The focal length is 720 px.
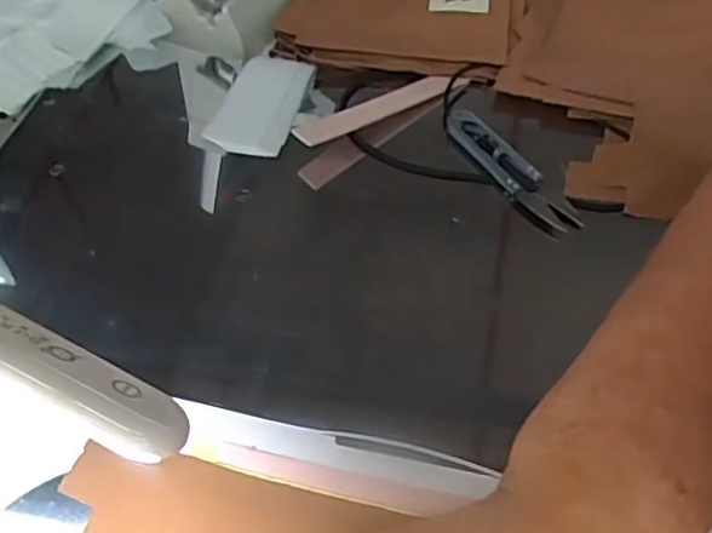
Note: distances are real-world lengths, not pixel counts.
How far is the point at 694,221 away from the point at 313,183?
22.0 centimetres

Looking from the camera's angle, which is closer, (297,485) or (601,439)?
(601,439)

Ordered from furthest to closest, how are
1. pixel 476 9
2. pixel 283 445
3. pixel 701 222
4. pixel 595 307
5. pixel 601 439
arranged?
pixel 476 9
pixel 595 307
pixel 283 445
pixel 701 222
pixel 601 439

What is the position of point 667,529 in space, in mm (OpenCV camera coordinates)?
(98, 83, 226)

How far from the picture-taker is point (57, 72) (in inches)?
18.77

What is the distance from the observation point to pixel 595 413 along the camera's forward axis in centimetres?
24.6

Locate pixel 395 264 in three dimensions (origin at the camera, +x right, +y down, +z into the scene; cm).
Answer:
(2.3, -0.1, 41.6)

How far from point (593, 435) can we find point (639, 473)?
0.71 inches

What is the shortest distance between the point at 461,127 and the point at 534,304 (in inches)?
4.46

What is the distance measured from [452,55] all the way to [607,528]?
326mm

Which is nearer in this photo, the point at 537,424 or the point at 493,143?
the point at 537,424

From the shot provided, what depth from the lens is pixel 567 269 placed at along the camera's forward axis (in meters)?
0.39

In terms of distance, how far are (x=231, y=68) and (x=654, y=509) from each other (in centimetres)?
40.4

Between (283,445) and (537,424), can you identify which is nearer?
(537,424)

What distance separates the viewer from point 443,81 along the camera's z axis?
462 mm

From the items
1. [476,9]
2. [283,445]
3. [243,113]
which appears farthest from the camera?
[476,9]

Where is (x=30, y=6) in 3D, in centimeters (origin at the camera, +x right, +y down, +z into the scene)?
(-21.7, -17.3, 48.0)

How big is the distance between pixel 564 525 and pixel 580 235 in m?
0.19

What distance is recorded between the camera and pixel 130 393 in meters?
0.21

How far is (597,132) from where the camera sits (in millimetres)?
438

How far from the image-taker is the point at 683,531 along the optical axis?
0.23m

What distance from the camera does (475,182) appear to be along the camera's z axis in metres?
0.41

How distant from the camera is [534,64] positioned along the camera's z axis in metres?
0.46
